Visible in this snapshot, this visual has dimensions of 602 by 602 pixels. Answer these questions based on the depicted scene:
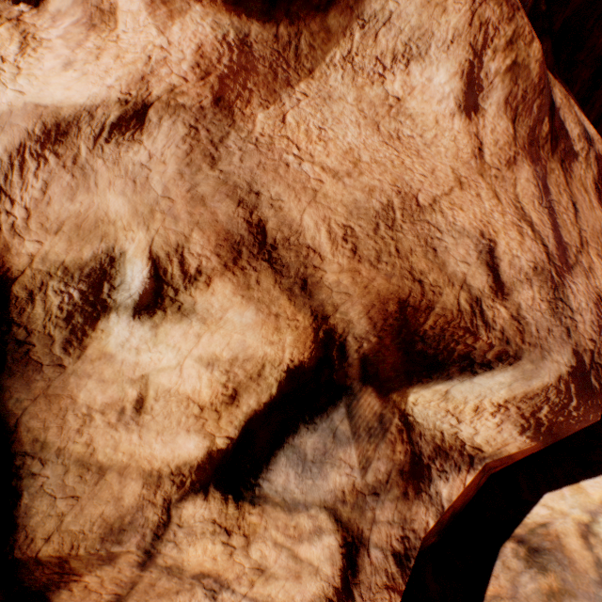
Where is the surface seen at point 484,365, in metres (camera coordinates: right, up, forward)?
(1.40, -0.49, 2.29)

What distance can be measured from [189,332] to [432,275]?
1740mm

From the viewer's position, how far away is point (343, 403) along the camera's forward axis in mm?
2254

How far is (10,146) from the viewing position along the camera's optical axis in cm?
182

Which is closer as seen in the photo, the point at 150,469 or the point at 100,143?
the point at 100,143

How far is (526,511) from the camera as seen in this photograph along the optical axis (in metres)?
3.46

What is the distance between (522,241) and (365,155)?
1.50 m

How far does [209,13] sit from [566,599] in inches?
225

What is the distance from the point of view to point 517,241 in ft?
8.18

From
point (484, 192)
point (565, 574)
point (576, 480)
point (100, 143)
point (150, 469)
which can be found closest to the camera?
point (100, 143)

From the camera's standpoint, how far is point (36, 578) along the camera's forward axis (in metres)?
1.87

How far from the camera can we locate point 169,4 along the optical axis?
81.4 inches

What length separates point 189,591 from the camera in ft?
6.68

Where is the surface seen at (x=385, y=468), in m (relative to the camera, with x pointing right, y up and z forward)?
(0.67, -1.34, 2.41)

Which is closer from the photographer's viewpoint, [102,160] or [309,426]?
[102,160]

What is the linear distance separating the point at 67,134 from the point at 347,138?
187 centimetres

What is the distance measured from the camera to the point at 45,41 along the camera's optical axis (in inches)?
76.9

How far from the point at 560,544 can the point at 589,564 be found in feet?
0.73

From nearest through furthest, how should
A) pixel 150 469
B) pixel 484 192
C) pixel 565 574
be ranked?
pixel 150 469, pixel 484 192, pixel 565 574

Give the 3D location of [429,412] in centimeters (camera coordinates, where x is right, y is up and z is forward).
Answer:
(110, -96, 258)

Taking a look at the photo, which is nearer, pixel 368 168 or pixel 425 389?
pixel 368 168

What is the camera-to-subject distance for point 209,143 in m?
1.94

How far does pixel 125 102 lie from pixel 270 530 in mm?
2921
